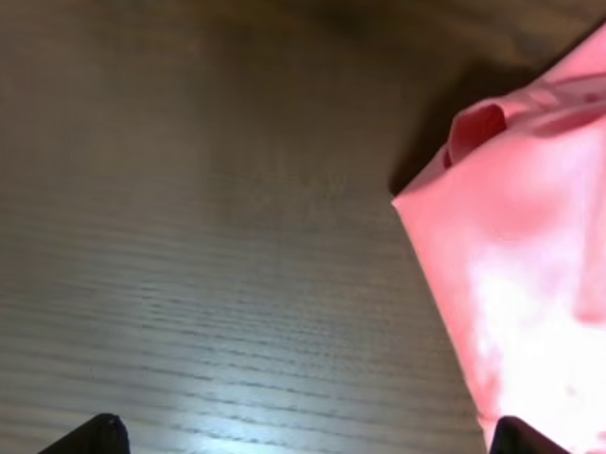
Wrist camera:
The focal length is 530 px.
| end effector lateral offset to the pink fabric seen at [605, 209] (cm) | 11.5 right |
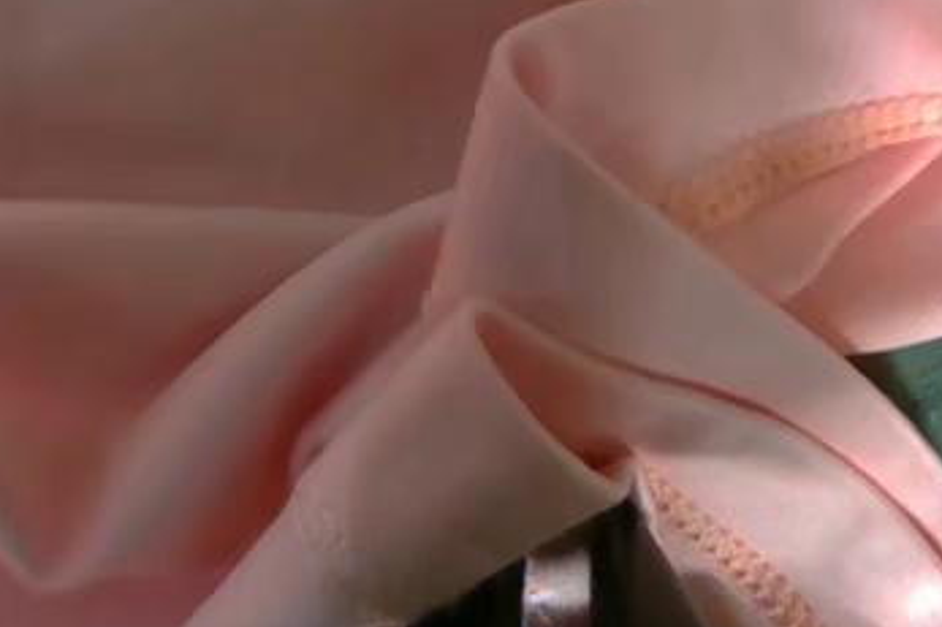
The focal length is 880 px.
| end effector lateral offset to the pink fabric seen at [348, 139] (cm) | 2.0 left |
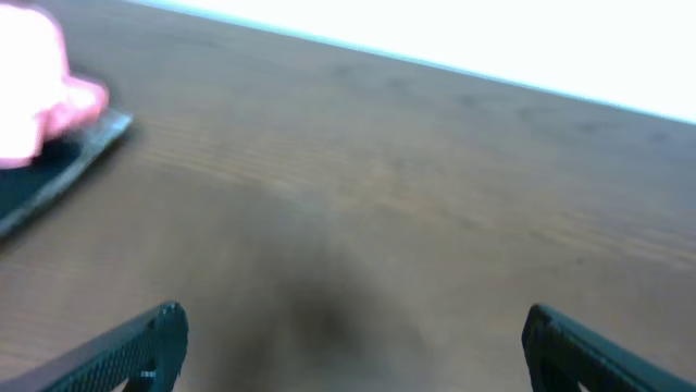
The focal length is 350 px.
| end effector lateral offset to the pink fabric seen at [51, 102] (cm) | 20.2 left |
